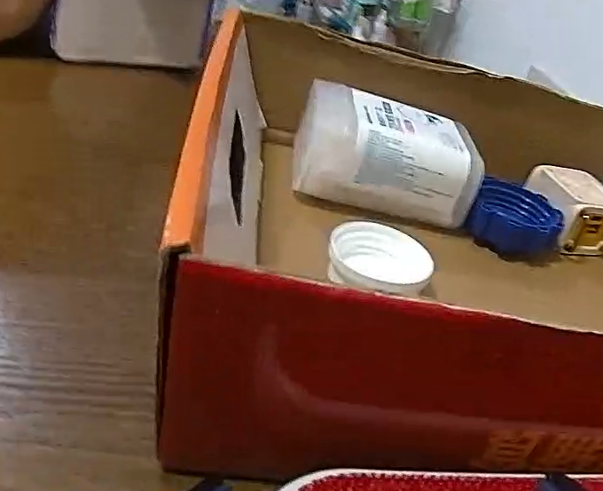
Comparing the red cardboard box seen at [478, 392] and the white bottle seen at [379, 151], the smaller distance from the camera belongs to the red cardboard box.
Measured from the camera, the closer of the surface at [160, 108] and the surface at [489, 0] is the surface at [160, 108].
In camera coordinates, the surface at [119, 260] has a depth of 0.243 m.
